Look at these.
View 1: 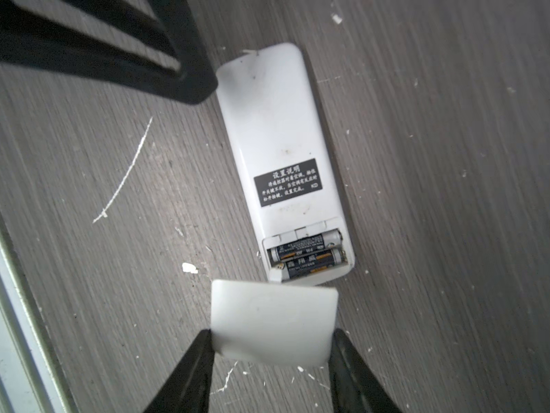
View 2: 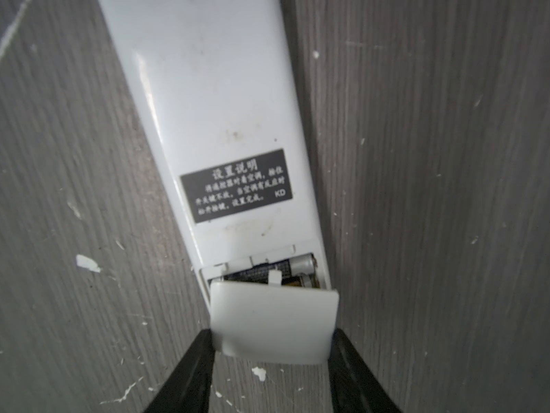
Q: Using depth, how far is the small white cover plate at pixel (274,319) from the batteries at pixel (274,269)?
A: around 1.7 cm
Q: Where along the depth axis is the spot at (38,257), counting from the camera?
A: around 10.3 cm
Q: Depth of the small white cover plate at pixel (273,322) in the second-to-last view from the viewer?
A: around 8.5 cm
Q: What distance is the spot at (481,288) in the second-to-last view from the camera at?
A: around 15.0 cm
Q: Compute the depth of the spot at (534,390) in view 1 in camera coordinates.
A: around 15.2 cm
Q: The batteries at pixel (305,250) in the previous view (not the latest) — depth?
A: around 13.8 cm
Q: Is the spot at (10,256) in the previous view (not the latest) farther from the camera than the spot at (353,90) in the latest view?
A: yep
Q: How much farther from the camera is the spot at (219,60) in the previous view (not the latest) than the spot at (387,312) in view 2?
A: 2.3 cm
